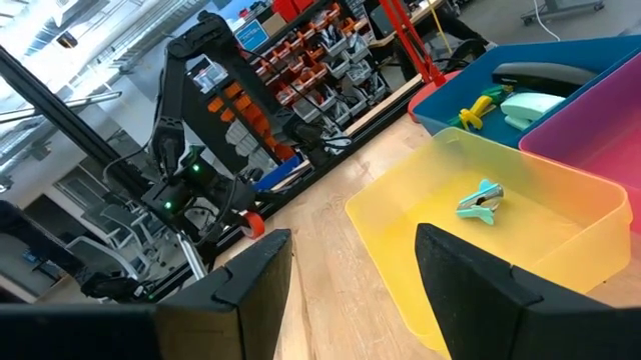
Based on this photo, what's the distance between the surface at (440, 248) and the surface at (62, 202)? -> 532.2 cm
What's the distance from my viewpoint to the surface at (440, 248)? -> 8.6 cm
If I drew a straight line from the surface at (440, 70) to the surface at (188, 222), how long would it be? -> 68.3 cm
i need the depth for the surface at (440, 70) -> 72.6 cm
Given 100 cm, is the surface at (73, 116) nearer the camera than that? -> yes
